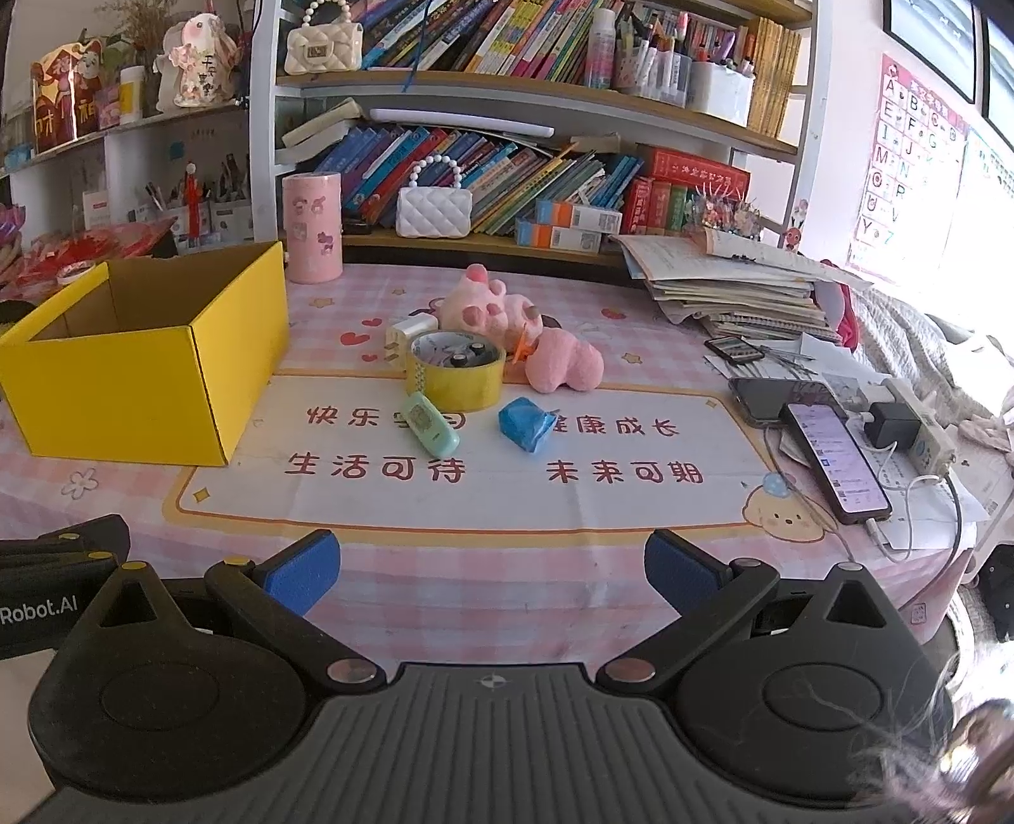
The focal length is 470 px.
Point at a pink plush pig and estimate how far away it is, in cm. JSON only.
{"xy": [561, 359], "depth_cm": 44.2}
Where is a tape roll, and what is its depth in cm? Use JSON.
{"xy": [469, 387], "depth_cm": 40.7}
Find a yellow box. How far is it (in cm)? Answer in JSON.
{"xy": [149, 362], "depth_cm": 26.6}
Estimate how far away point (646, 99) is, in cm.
60.0
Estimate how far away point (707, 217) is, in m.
0.731
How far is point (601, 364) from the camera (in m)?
0.454
